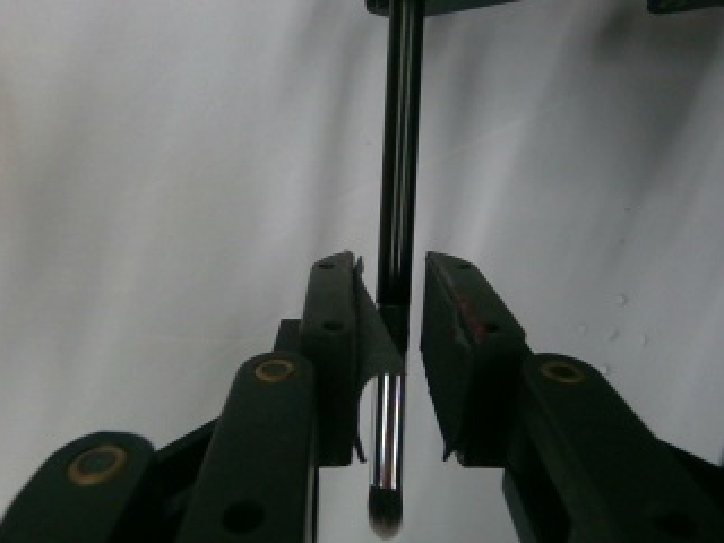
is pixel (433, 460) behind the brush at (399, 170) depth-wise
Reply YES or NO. YES.
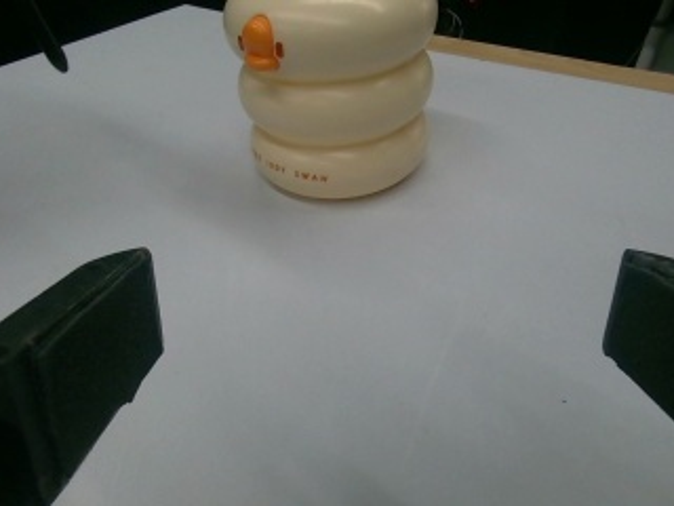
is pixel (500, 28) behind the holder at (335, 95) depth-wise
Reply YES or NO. YES.
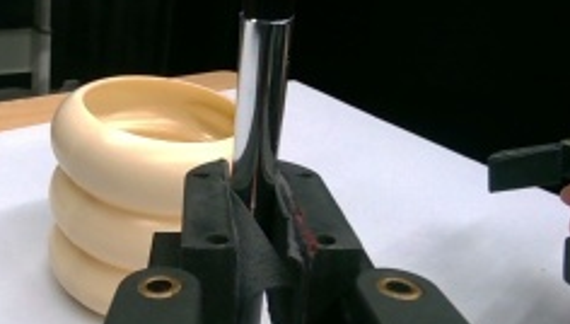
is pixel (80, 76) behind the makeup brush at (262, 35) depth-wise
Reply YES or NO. YES.
